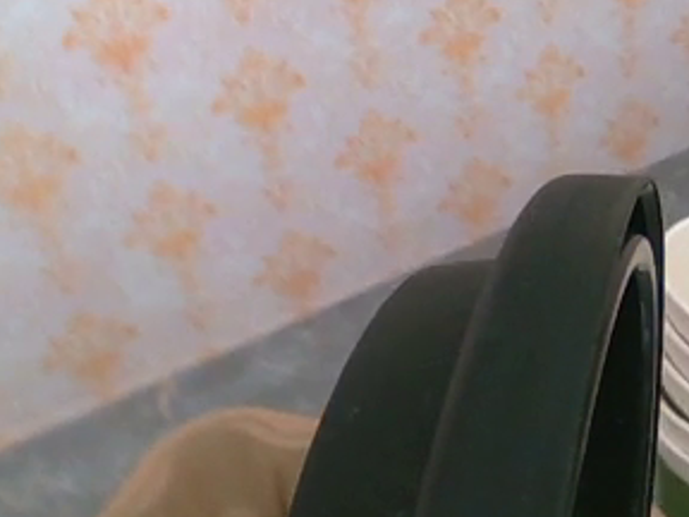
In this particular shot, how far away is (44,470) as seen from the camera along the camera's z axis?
548 millimetres

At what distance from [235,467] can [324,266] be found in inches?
10.09

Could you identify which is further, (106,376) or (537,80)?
(537,80)

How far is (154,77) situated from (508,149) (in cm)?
26.6

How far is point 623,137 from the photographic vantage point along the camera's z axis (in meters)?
0.721

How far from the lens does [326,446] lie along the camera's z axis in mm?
77

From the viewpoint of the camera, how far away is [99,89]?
0.517 m

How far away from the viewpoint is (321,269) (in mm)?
639

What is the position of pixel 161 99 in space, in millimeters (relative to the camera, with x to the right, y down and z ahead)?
(-104, -90, 536)

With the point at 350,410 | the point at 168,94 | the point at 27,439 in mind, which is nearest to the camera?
the point at 350,410

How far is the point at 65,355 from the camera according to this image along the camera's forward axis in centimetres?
57.5

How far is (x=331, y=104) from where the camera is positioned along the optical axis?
1.935 ft

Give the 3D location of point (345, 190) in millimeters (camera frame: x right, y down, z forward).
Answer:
(1, -45, 621)

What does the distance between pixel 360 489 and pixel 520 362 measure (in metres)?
0.016

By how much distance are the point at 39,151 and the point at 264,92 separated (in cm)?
13.5

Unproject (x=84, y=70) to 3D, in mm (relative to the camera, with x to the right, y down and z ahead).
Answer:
(-140, -101, 510)

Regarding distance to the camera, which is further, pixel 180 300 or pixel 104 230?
pixel 180 300

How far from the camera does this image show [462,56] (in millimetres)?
621

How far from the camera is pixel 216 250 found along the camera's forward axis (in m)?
0.595

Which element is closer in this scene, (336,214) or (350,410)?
(350,410)

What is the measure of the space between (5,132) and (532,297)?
477mm

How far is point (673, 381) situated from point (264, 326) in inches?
13.58

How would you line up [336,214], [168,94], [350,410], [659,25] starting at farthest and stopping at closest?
[659,25]
[336,214]
[168,94]
[350,410]
